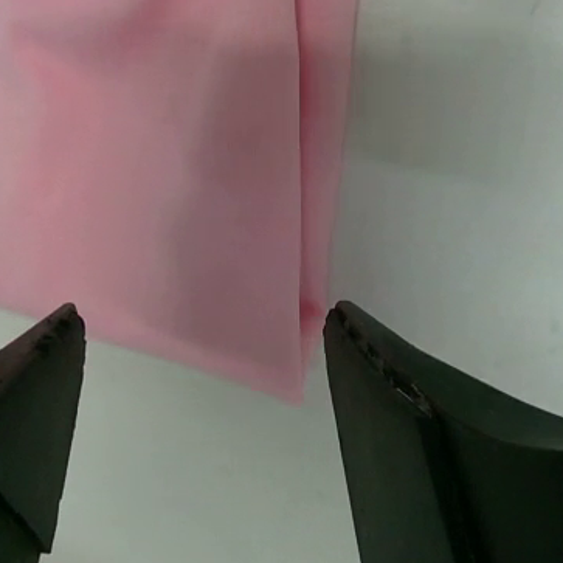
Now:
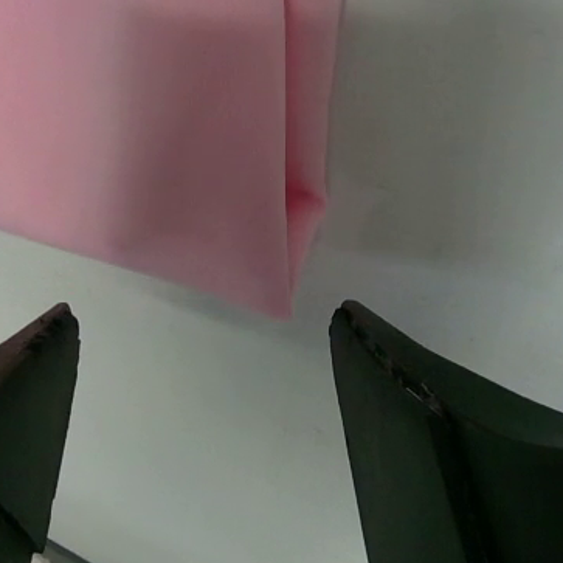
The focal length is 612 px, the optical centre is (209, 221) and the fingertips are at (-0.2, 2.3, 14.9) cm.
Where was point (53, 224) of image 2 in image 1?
[104, 315]
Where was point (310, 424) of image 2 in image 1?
[312, 489]
